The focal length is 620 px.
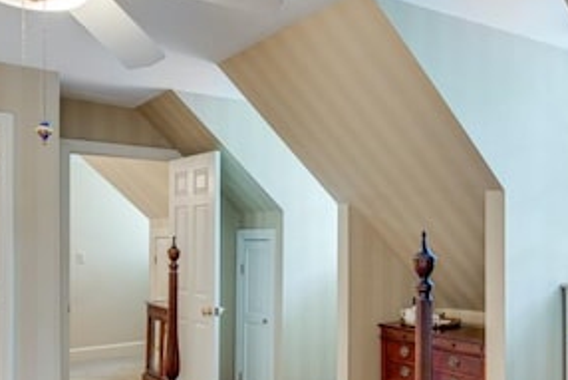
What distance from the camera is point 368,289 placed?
4120mm

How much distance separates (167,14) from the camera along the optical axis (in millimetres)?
2983

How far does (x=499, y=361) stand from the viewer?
2.93 meters

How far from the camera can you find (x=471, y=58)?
284cm

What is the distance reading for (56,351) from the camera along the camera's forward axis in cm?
389

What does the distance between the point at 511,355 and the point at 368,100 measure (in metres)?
1.46

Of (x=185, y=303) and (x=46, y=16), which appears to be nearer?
(x=46, y=16)

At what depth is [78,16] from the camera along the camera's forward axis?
6.99ft

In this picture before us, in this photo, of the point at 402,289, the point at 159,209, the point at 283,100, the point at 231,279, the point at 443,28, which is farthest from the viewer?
the point at 159,209

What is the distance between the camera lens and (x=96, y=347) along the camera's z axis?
24.5 feet

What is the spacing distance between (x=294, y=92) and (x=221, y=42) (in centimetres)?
45

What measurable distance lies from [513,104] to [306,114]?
44.8 inches

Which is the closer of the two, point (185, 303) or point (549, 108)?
point (549, 108)

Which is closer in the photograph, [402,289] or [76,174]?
[402,289]

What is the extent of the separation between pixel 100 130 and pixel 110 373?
9.94ft

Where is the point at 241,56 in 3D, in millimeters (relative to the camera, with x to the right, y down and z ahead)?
(-210, -718, 3530)

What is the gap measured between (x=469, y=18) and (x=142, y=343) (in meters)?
6.09

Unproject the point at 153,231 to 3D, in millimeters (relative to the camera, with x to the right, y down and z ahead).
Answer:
(-1236, 424, 6421)

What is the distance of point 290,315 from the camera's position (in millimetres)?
4706

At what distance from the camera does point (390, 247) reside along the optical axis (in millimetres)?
4109

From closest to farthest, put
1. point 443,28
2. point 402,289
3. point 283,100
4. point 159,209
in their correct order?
1. point 443,28
2. point 283,100
3. point 402,289
4. point 159,209

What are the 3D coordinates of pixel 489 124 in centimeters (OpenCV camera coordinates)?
(99, -32, 289)

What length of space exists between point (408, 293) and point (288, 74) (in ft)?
5.93
